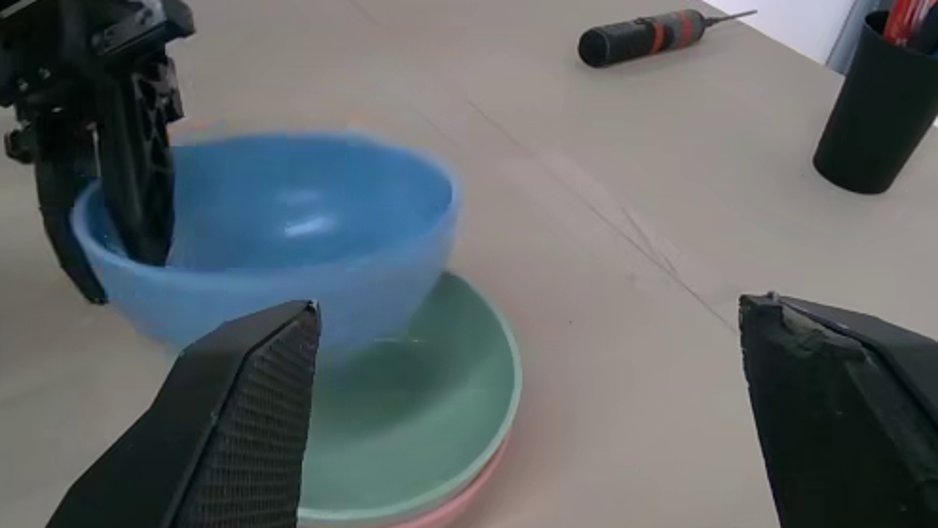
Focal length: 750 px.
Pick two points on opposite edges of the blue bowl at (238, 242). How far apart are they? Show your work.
Physical size ≈ 13.3 cm
Edge pixels: (77, 234), (449, 253)
Apparent size = sqrt((449 - 77)^2 + (253 - 234)^2) = 372 px
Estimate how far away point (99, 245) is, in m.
0.26
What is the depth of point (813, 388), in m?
0.08
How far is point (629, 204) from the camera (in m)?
0.51
